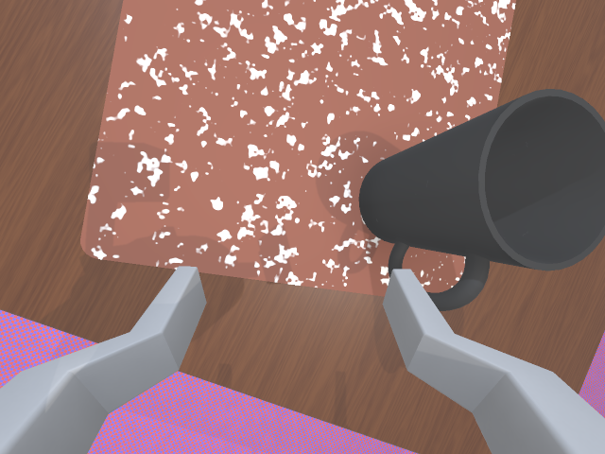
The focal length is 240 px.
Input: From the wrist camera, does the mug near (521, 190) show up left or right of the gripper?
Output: Right.
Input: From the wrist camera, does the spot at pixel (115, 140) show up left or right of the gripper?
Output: Left.
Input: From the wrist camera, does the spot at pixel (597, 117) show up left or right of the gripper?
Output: Right.
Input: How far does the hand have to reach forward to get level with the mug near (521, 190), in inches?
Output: 2.5 inches.
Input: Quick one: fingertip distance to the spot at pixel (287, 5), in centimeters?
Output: 21.8 centimeters.
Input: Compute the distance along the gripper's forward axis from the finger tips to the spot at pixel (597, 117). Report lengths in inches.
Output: 1.6 inches.
